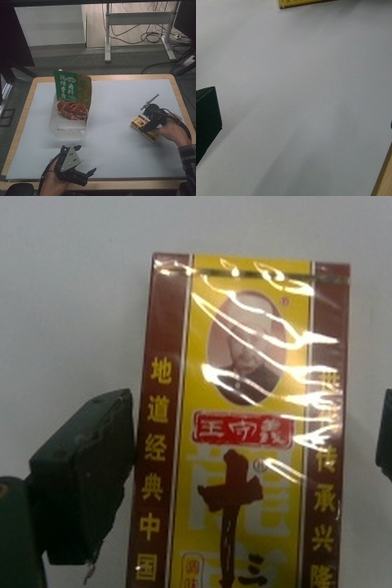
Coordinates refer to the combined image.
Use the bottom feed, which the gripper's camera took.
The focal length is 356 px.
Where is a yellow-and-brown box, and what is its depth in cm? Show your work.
Pixel: (241, 433)
Edge pixels: (139, 419), (343, 427)
Size in pixels = sqrt((343 - 139)**2 + (427 - 419)**2) = 204 px
Actual size ~ 5.0 cm
Depth = focal length * actual size / size in pixels = 356 * 5.0 / 204 = 8.7 cm
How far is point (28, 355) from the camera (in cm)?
13.2
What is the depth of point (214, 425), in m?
0.086
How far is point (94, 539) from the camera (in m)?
0.070
